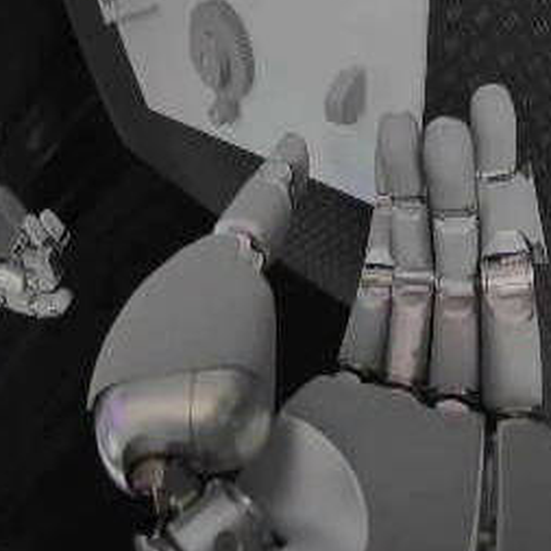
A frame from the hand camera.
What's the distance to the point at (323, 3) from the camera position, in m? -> 0.120 metres
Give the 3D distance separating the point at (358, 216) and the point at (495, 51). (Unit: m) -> 0.144 metres
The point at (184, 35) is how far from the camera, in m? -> 0.220 metres
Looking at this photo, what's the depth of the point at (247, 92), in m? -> 0.201 metres
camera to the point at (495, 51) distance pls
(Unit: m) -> 0.081 metres
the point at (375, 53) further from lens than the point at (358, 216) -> nope
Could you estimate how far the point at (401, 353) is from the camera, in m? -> 0.093 metres
